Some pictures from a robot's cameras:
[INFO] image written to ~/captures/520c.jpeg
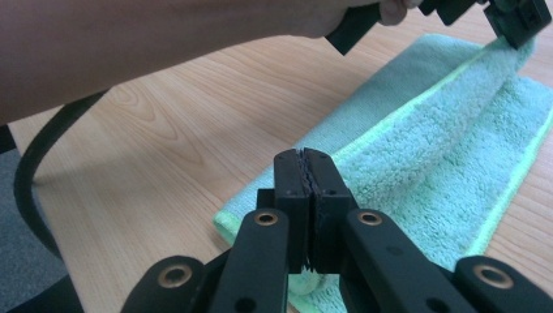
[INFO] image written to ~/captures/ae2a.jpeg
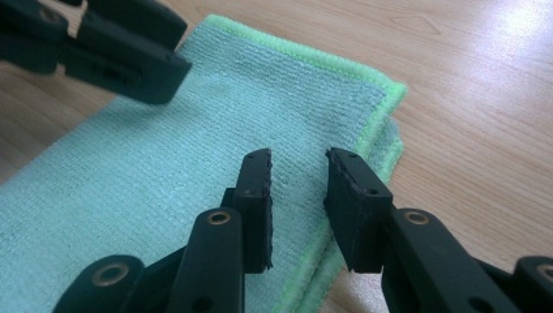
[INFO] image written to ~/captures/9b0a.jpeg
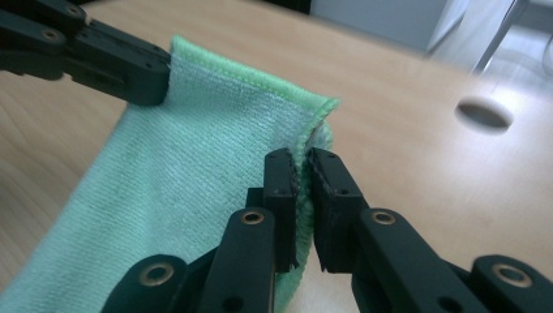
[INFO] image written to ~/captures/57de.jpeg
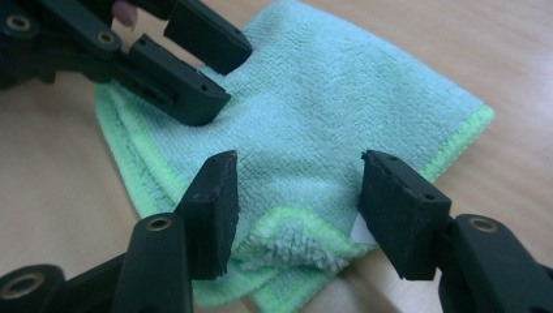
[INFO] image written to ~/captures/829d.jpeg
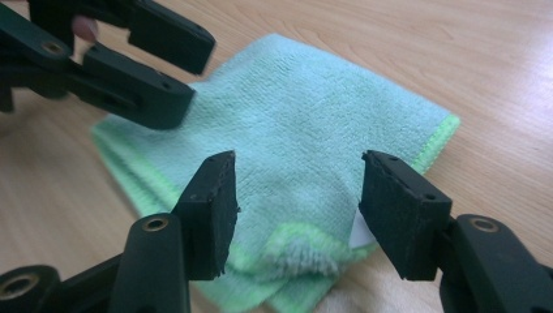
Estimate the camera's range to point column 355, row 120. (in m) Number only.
0.117

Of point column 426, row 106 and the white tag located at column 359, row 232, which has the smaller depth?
white tag located at column 359, row 232

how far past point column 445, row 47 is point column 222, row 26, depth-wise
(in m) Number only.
0.041

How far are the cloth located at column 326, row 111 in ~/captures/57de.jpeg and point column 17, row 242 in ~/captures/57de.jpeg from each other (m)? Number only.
0.133

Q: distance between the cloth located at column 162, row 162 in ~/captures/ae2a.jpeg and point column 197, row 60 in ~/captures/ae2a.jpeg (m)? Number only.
0.064

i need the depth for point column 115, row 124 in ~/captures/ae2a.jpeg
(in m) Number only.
0.116

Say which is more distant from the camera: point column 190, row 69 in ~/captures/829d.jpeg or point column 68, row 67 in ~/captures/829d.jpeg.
point column 190, row 69 in ~/captures/829d.jpeg

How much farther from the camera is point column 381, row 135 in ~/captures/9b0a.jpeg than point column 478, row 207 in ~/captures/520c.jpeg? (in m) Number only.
0.099

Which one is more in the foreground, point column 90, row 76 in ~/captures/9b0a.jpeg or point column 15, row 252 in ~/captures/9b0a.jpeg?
point column 90, row 76 in ~/captures/9b0a.jpeg

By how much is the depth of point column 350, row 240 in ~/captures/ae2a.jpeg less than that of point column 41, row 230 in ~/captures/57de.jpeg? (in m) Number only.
0.042

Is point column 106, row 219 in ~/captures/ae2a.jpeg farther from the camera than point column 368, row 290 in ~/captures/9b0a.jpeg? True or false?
true

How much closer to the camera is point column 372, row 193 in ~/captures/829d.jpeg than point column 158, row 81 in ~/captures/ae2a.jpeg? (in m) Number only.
0.032

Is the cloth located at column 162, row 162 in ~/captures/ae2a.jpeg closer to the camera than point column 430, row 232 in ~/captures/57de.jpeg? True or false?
false

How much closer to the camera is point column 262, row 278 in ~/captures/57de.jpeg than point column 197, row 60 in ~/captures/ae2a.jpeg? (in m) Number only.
0.059

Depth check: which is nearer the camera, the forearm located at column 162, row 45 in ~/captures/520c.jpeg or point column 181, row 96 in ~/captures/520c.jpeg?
forearm located at column 162, row 45 in ~/captures/520c.jpeg

